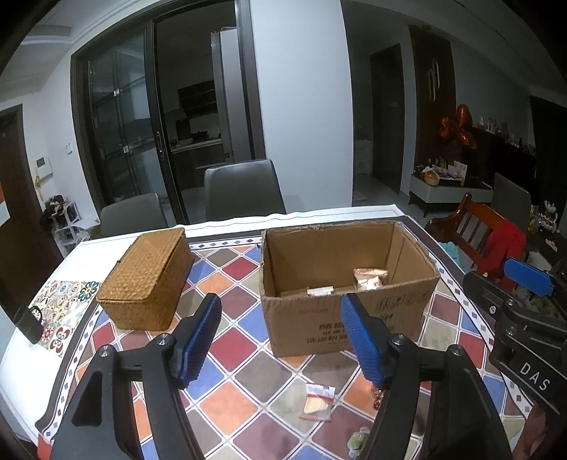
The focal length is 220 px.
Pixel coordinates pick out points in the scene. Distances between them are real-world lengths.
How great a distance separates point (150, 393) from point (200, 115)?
3.92 metres

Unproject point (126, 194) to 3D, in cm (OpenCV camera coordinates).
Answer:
(-134.6, -40.6, 151.9)

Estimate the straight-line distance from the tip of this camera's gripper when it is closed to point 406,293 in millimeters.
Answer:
187

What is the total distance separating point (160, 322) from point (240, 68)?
1480 millimetres

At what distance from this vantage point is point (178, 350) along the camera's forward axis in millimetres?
69

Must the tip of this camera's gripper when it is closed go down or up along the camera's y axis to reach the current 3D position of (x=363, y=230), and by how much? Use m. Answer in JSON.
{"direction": "up", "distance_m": 0.052}

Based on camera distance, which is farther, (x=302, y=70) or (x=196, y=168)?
(x=196, y=168)

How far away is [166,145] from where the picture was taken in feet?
4.43

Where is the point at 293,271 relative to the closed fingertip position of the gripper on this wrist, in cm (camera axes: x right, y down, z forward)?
(2.4, 2.2, 26.5)

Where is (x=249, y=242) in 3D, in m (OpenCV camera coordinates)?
(-0.088, 0.005, 0.608)

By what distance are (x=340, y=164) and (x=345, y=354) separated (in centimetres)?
134.5

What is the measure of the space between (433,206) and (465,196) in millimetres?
1716

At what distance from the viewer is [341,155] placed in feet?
4.49

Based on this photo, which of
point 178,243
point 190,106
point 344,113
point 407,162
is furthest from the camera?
point 190,106

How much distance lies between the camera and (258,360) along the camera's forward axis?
1.022 ft

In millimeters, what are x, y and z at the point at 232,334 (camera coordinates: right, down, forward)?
(-86, 169, 357)

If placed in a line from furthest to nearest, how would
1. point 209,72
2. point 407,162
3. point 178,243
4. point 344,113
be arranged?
point 209,72 → point 407,162 → point 344,113 → point 178,243

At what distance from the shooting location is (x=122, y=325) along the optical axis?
350mm

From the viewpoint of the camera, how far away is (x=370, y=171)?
3420 millimetres

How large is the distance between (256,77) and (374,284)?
4.321ft

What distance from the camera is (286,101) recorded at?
1.15 meters

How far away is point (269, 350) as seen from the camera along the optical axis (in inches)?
12.84

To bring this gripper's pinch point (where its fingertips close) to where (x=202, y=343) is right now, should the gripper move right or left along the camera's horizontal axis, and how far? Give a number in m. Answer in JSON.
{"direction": "left", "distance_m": 0.034}

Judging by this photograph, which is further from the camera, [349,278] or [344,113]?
[344,113]

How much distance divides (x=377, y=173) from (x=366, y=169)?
0.852 ft

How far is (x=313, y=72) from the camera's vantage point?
104.6 centimetres

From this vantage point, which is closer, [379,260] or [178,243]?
[379,260]
